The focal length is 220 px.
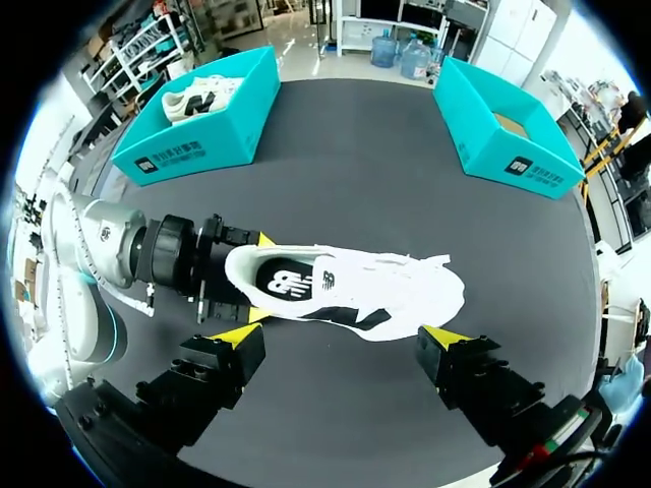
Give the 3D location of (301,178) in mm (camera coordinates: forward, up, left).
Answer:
(349, 124, 69)

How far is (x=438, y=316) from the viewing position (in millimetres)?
241

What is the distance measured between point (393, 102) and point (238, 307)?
0.530 meters

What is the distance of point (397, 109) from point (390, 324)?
459 millimetres

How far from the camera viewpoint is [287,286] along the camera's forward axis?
26.0cm

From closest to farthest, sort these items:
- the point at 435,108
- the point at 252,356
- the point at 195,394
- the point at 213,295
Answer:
the point at 195,394, the point at 252,356, the point at 213,295, the point at 435,108

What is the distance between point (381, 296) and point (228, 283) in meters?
0.234

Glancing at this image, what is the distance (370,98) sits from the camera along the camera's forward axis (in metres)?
0.421

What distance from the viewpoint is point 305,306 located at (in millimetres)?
211

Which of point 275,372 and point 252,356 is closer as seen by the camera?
point 252,356

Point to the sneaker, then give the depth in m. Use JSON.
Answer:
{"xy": [357, 291], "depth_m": 0.210}

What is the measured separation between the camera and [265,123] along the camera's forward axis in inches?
15.52

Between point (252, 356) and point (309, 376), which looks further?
point (309, 376)

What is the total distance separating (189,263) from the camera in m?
0.180

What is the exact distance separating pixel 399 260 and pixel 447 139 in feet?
1.151

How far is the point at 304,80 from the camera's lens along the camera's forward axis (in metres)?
0.448

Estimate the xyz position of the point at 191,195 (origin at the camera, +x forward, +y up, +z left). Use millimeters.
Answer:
(344, 110, 303)

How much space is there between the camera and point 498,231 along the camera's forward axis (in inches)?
12.93
